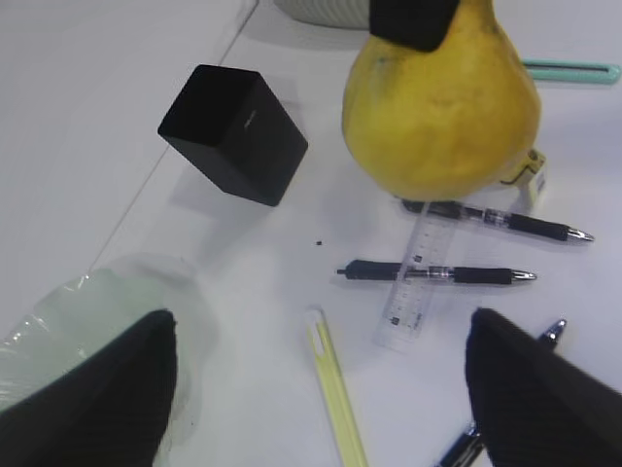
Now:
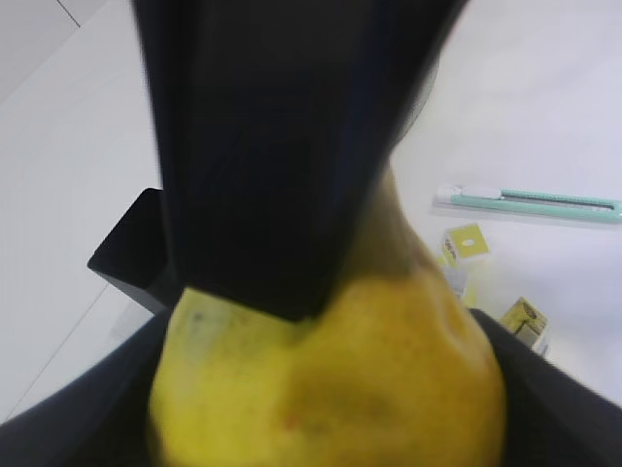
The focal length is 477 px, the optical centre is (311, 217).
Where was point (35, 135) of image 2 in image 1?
[57, 26]
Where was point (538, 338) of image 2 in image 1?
[535, 175]
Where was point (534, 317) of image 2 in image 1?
[535, 159]
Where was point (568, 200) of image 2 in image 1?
[570, 66]
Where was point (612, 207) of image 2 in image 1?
[607, 70]
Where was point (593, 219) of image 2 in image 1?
[590, 81]
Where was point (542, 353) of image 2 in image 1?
[539, 187]
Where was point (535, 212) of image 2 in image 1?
[541, 78]
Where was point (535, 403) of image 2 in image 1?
on the gripper
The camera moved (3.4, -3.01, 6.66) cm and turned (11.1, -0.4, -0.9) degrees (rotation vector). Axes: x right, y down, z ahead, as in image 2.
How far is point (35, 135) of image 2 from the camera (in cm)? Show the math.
In image 1: (57, 26)
Lens distortion: small
Without the rotation = (57, 26) rotated by (-11.1, 0.4, 0.9) degrees = (77, 124)
Disparity in x = 77 - 35 = 42 px
Pixels from centre = 77 - 311 = -234 px
Depth = (focal length * move right - pixels from centre * move ahead) / disparity = (477 * 3.4 - (-234) * 6.66) / 42 = (1621.8 - (-1558.44)) / 42 = 3180.24 / 42 = 75.7 cm
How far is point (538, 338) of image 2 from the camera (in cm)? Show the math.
In image 1: (535, 175)
Lens distortion: small
Without the rotation = (535, 175) rotated by (-11.1, 0.4, 0.9) degrees = (540, 271)
Disparity in y = 271 - 338 = -67 px
Pixels from centre = 271 - 217 = 54 px
Depth = (focal length * move down - pixels from centre * move ahead) / disparity = (477 * (-3.01) - 54 * 6.66) / (-67) = (-1435.77 - 359.64) / (-67) = -1795.41 / (-67) = 26.8 cm
